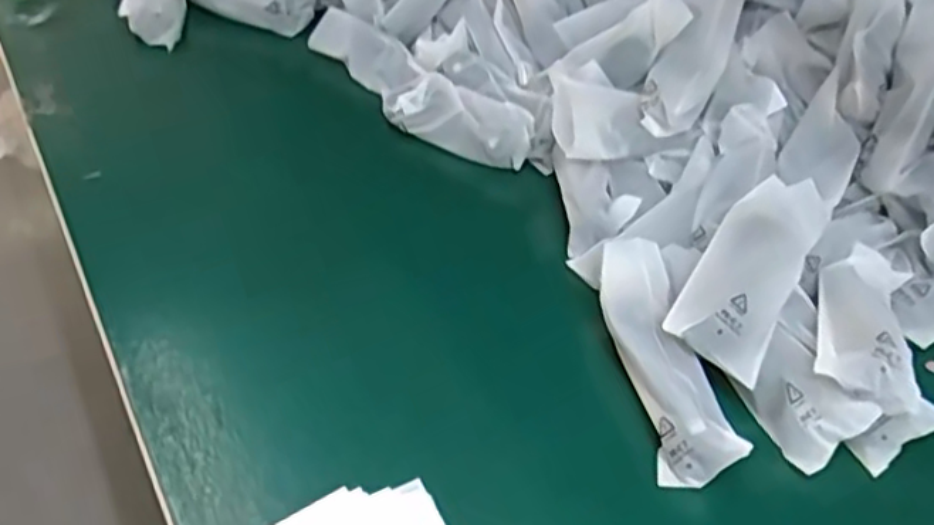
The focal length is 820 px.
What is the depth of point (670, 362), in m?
0.450
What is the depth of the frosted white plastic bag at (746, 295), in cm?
49.7
